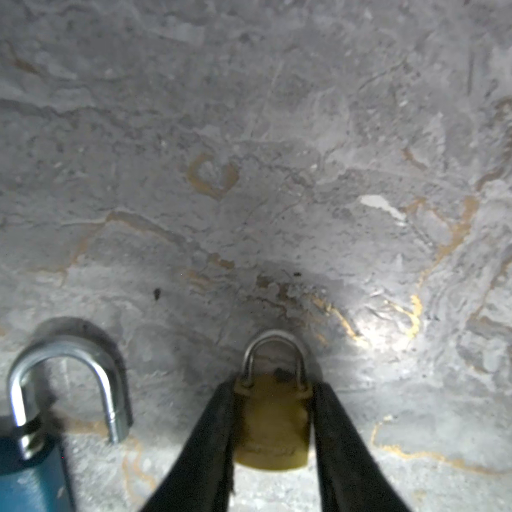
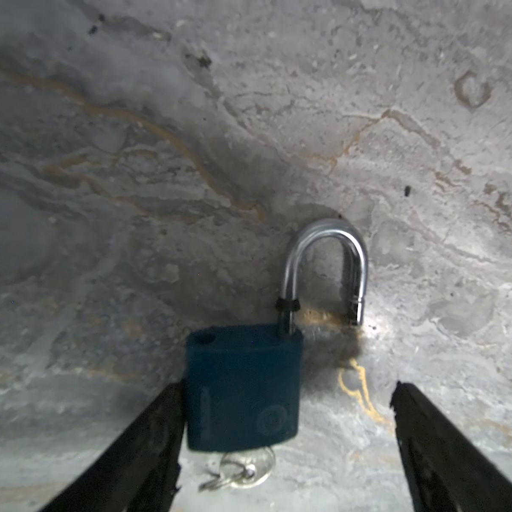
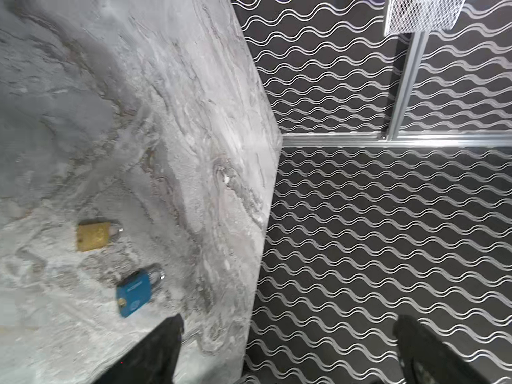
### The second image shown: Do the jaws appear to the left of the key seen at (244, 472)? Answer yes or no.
no

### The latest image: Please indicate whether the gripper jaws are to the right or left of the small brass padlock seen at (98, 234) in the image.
right

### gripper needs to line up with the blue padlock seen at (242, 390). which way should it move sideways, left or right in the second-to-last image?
left

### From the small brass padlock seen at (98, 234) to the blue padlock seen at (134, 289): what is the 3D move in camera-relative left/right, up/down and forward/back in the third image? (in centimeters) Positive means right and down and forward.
[0.9, 6.9, 4.1]

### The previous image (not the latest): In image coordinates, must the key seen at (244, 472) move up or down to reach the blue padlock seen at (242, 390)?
up

